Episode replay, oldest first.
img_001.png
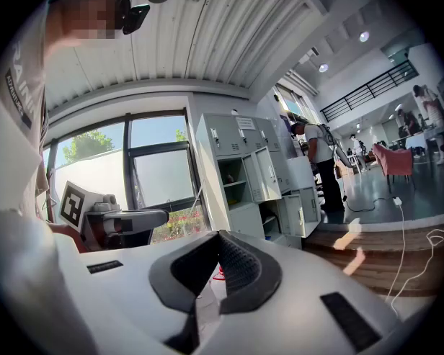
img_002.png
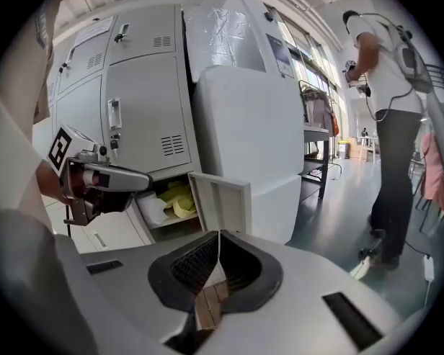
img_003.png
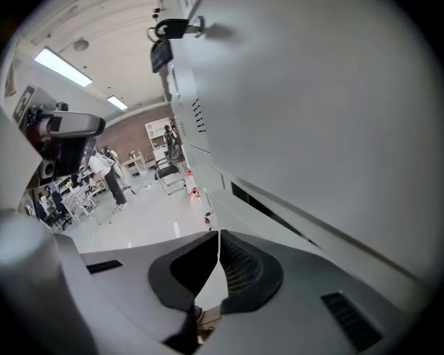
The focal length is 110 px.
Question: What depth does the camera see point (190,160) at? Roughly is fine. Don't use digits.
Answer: Fifty-three centimetres

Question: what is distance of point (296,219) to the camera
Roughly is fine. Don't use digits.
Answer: Six centimetres

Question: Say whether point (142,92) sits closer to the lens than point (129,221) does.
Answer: Nope

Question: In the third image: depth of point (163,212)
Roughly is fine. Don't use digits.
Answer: One hundred sixty-seven centimetres

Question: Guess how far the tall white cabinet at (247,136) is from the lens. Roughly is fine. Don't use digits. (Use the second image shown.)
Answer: Thirty-eight centimetres

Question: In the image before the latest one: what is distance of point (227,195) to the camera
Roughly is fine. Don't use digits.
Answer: Twenty-five centimetres

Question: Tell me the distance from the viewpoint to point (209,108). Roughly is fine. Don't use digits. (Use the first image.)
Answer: One hundred forty-nine centimetres

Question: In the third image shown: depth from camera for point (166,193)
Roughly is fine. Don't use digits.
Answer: Two hundred eleven centimetres

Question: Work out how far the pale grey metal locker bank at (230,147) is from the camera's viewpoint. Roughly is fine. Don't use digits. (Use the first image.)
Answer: Ninety-six centimetres

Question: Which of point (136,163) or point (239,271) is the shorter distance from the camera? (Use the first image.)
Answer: Point (239,271)

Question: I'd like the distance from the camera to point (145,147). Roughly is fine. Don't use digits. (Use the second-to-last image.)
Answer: Thirty-one centimetres

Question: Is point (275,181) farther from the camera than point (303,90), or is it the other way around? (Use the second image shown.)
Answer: Point (303,90)

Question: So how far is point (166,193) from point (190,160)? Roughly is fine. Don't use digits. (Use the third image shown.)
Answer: One hundred ninety-one centimetres

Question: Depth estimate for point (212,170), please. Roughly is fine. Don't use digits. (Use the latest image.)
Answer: Twenty-three centimetres

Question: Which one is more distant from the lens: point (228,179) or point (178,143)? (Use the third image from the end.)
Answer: Point (178,143)

